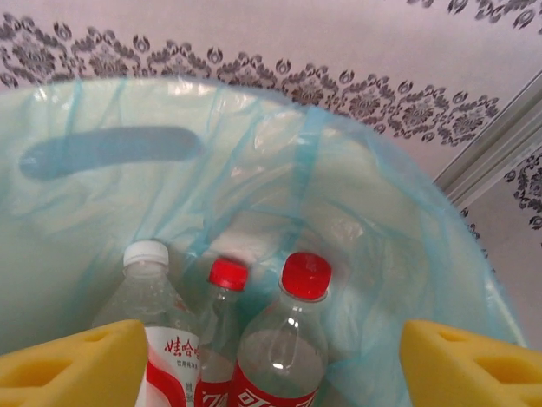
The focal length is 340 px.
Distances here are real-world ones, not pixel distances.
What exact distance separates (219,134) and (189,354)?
0.440 feet

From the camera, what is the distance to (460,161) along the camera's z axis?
40.2 cm

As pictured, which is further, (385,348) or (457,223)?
(385,348)

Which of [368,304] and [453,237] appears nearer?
[453,237]

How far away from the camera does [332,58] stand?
0.296 m

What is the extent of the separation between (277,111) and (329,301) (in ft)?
0.410

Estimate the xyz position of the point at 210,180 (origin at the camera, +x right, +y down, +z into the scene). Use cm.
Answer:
(-3.7, -1.4, 20.7)

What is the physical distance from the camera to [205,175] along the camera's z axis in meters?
0.204

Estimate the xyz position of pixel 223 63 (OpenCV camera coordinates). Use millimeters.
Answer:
(-42, -121, 297)

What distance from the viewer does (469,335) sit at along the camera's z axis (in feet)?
0.258

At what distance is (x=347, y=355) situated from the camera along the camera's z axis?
0.209 m

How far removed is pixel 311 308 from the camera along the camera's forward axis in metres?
0.219

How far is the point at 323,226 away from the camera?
7.76 inches

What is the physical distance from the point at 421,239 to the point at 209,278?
17.5 centimetres

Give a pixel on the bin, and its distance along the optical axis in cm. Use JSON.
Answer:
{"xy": [385, 195], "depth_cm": 15.9}

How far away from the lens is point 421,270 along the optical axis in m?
0.153

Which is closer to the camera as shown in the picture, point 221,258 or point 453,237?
point 453,237

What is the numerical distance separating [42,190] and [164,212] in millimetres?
74
